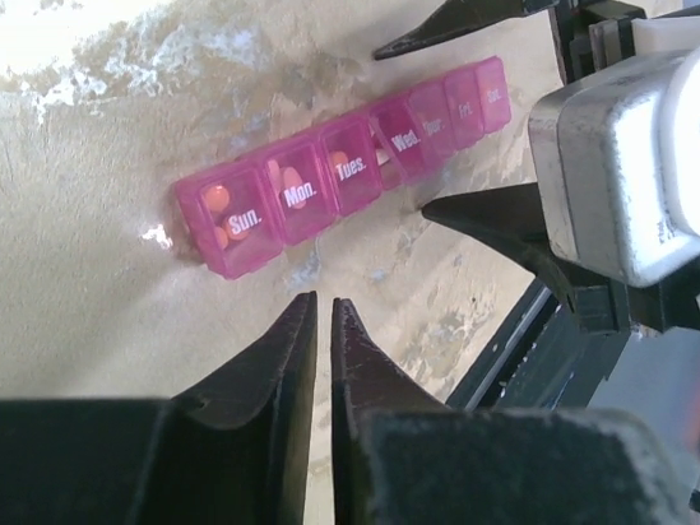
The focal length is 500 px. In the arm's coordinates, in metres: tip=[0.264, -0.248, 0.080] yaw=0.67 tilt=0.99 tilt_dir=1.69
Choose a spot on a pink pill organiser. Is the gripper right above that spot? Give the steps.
Pink pill organiser: pixel (256, 205)
Spot straight below the gripper: (220, 275)
Offset right in the picture ≈ 0.004 m
Offset up in the picture ≈ 0.029 m
Picture right, in the arm's axes = (cos(yaw), sin(yaw)) = (cos(0.67), sin(0.67)) = (0.784, 0.621)
Picture up, in the arm's axes = (-sin(yaw), cos(yaw)) = (-0.621, 0.784)
Move = offset right * picture right + offset up * picture up = 0.004 * (0.784, 0.621) + 0.029 * (-0.621, 0.784) = (-0.015, 0.025) m
Goal = tip + move = (0.264, -0.248) + (-0.015, 0.025) = (0.249, -0.223) m
Length of the move = sqrt((-0.015)^2 + 0.025^2) = 0.029 m
Lined up (within 0.02 m)? 0.029 >= 0.02, so no
